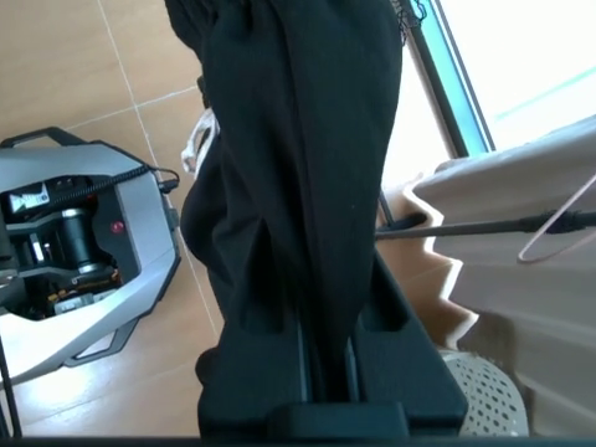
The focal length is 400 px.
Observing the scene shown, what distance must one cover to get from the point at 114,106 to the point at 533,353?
53.90 inches

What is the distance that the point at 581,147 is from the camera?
706mm

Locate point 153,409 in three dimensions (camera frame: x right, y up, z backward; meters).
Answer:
(-0.461, -0.588, -1.230)

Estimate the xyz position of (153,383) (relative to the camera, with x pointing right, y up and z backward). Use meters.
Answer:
(-0.463, -0.508, -1.237)

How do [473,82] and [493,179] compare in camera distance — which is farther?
[473,82]

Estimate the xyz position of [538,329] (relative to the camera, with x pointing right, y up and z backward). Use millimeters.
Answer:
(582, -259, -999)

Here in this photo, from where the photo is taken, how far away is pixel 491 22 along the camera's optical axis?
50.05 inches

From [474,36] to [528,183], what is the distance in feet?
2.38

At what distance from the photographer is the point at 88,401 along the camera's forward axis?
1207mm

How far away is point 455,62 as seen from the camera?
1.35 meters

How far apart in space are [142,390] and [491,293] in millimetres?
1096

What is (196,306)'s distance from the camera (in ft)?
4.16

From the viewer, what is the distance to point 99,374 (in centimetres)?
122.0

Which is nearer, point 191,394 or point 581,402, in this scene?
point 581,402

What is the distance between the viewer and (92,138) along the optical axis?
118.6 cm

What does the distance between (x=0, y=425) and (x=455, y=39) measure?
1.52 meters

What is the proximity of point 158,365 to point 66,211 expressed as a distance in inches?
22.91

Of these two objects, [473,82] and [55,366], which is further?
[473,82]

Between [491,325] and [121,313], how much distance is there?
1.04 m

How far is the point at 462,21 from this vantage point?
1358 millimetres

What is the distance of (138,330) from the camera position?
1.25 m
